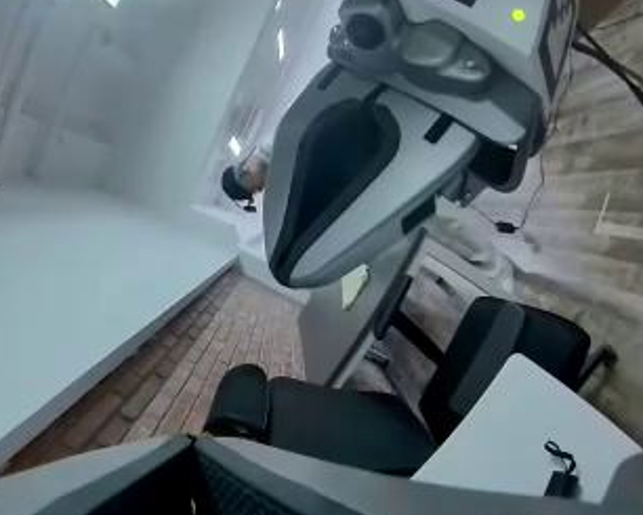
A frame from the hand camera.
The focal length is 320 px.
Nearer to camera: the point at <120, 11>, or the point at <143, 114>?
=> It's the point at <120, 11>.
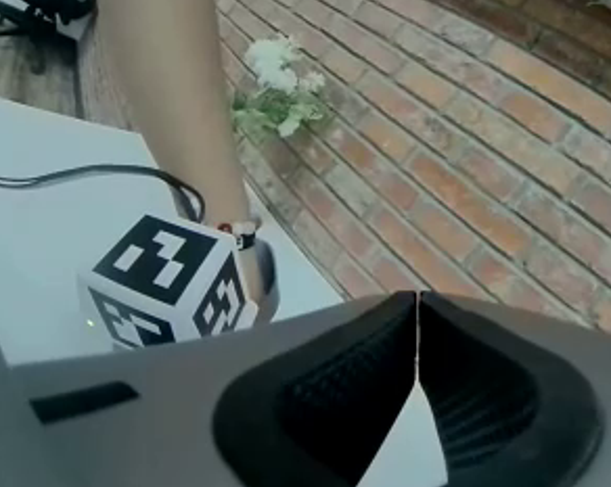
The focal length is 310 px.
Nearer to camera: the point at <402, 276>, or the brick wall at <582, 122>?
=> It's the brick wall at <582, 122>.
